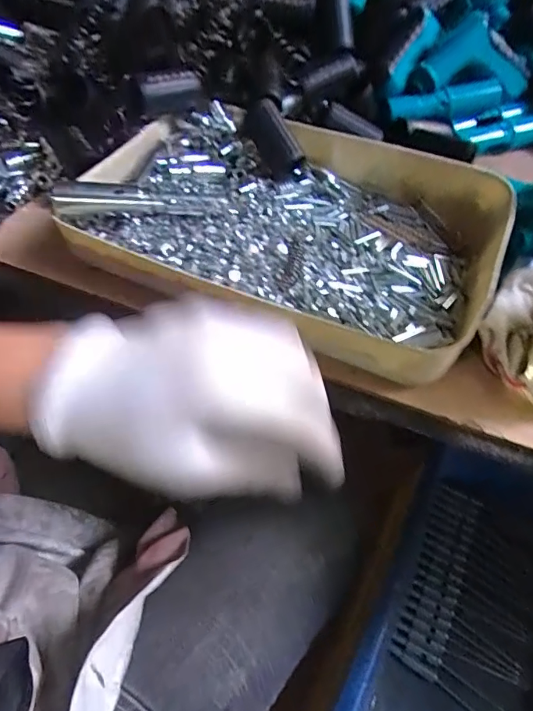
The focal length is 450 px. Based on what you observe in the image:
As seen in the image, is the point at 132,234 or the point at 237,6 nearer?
the point at 132,234

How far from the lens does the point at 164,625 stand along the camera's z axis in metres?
0.36

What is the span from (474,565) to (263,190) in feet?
1.58

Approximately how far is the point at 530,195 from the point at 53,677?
523 mm

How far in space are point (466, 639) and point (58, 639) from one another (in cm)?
40.4

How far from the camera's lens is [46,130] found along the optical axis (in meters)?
0.43

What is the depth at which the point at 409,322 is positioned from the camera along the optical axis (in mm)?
315

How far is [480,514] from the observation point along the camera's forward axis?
556 millimetres

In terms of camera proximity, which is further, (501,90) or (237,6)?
(501,90)

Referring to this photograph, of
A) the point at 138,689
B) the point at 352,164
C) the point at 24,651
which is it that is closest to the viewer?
the point at 24,651

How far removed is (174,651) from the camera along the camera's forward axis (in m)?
0.35

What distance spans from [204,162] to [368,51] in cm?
23.3

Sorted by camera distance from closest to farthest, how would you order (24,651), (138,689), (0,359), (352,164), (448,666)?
1. (0,359)
2. (24,651)
3. (138,689)
4. (352,164)
5. (448,666)

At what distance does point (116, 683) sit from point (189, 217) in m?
0.36

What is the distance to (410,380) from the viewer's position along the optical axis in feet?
0.97

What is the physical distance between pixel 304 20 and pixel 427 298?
334 mm

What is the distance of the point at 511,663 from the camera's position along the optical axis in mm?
465

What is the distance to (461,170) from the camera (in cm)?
38.8

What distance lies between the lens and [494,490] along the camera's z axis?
0.56 m

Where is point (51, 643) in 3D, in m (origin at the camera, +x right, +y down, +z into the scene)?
(-0.164, 0.220, 0.345)

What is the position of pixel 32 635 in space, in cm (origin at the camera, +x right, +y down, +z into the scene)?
(-18.1, 21.6, 34.8)

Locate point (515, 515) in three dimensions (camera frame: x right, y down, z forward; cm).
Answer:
(30.2, 19.4, 54.7)
